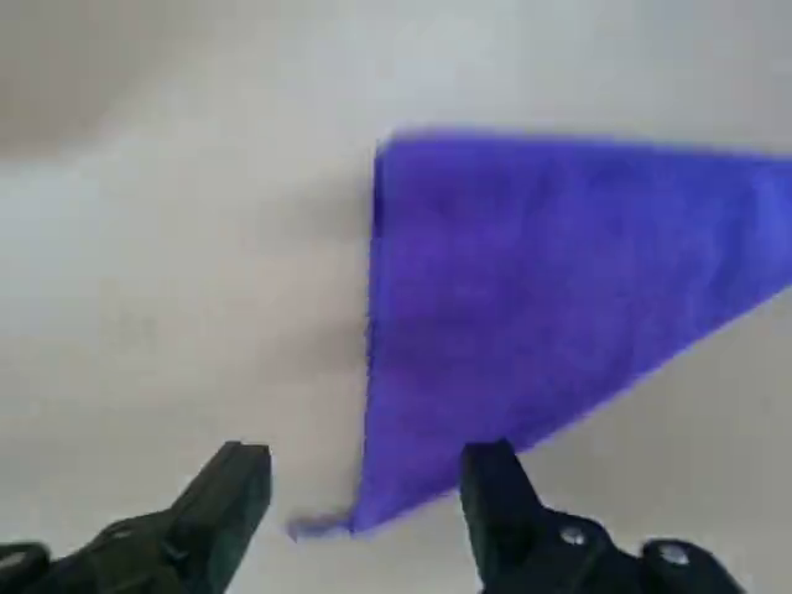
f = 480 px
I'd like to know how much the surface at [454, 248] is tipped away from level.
2 deg.
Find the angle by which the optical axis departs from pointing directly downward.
21 deg.
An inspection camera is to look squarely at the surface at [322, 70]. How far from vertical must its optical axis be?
0 deg.
